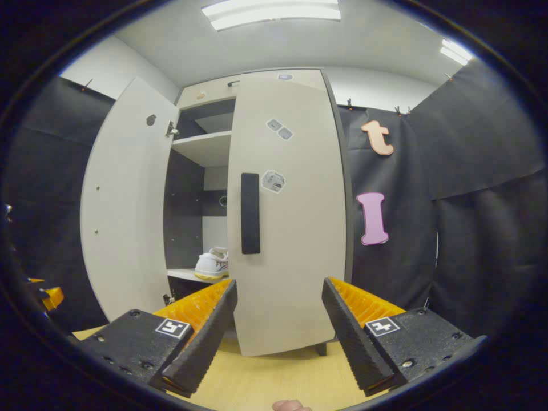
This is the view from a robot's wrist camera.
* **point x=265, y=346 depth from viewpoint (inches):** 13.2
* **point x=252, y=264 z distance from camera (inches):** 14.4
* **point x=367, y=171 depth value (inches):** 35.1
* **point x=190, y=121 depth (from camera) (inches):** 22.3
